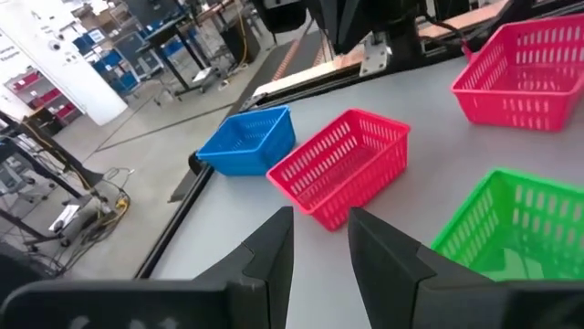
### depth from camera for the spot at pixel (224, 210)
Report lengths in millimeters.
~468 mm

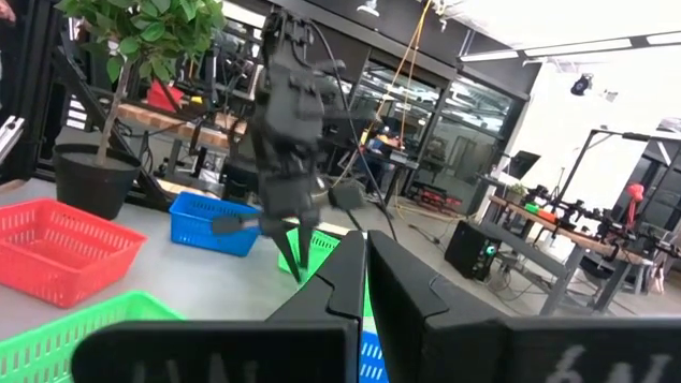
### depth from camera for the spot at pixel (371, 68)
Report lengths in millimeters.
~4108 mm

